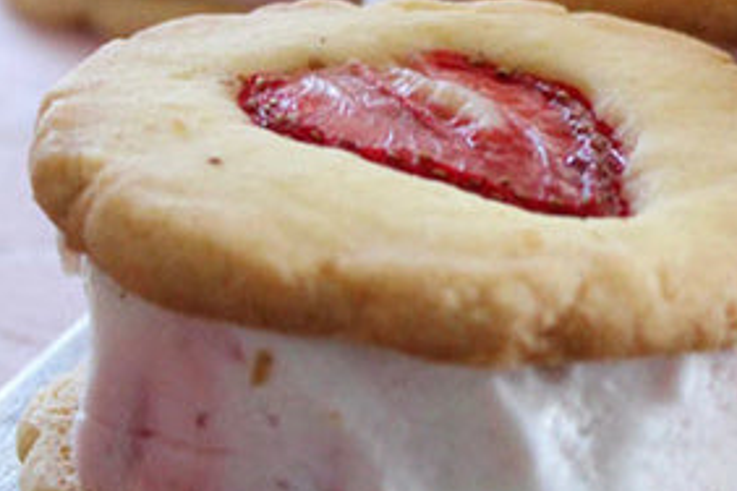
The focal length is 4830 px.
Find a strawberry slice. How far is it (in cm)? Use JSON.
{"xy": [456, 126], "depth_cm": 42.7}
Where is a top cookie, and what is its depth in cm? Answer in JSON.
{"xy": [442, 184], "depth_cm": 41.6}
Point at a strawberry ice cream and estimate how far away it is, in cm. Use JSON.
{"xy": [429, 440], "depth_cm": 40.3}
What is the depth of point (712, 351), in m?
0.408
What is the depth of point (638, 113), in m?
0.438
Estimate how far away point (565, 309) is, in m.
0.396
